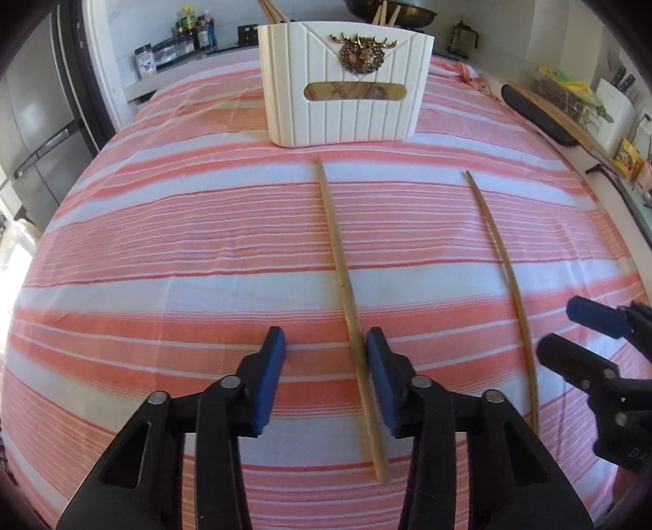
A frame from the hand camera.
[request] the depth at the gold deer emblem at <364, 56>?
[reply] 14.9 centimetres
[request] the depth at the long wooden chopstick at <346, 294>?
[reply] 13.9 centimetres
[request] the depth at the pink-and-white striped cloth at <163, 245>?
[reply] 15.6 centimetres
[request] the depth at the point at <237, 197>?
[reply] 18.1 centimetres
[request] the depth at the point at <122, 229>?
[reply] 16.6 centimetres
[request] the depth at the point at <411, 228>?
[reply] 16.6 centimetres
